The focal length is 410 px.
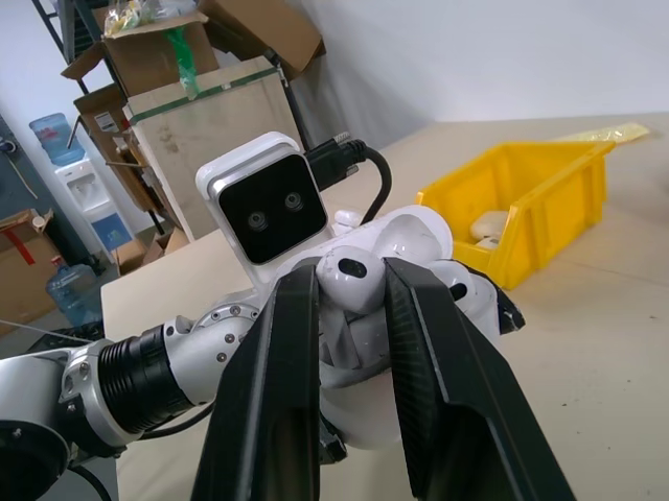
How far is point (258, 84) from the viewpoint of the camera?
4.032ft

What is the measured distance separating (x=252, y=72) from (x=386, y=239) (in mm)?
1234

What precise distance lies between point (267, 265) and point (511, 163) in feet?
1.306

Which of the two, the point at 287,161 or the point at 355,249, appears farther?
the point at 287,161

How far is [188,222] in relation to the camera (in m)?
1.137

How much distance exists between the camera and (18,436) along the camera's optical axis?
209 mm

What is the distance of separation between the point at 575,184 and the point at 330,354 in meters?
0.356

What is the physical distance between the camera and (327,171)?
19.1 centimetres

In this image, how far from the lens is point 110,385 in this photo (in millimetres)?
227

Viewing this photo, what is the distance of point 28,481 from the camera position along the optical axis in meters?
0.212

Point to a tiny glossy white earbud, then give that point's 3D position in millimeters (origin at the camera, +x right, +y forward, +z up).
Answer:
[350, 273], at (5, 92, -6)

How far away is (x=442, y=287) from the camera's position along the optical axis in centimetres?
7.8

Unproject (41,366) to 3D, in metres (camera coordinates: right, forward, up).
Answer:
(-0.169, 0.242, -0.070)

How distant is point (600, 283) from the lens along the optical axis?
323 millimetres

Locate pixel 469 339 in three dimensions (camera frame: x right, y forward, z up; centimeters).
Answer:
(2.3, 6.7, -1.5)

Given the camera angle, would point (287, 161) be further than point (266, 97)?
No

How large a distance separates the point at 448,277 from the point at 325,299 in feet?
0.132

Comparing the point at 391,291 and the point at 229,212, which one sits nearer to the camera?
the point at 391,291
